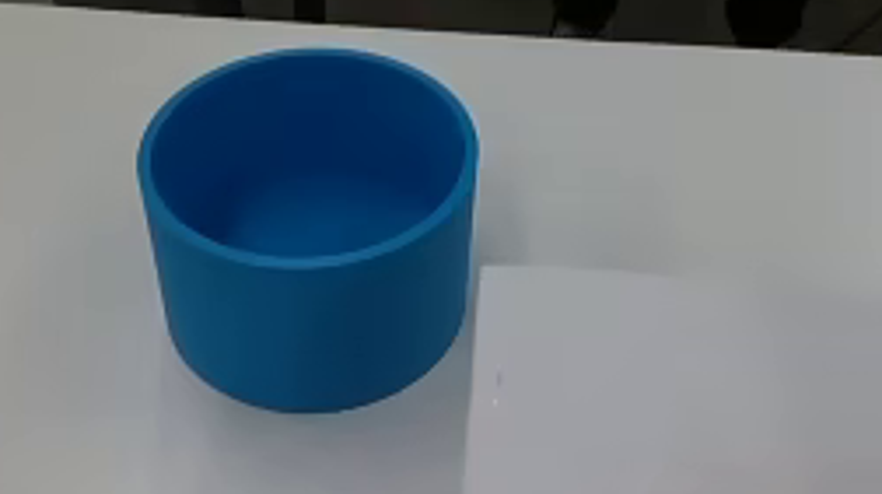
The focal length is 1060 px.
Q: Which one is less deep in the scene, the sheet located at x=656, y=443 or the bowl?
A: sheet
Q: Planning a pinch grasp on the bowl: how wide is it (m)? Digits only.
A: 0.150
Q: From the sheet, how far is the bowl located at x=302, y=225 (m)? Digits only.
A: 0.330
